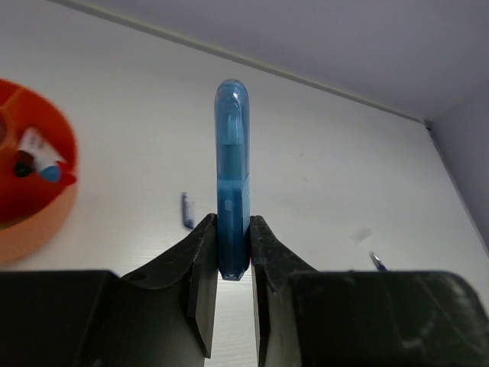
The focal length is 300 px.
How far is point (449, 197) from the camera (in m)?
0.676
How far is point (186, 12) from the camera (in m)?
0.520
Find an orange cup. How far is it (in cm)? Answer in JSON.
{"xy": [34, 225], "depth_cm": 22.6}
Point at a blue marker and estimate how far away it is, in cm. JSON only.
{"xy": [231, 138], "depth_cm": 11.6}
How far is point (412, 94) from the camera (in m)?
0.751
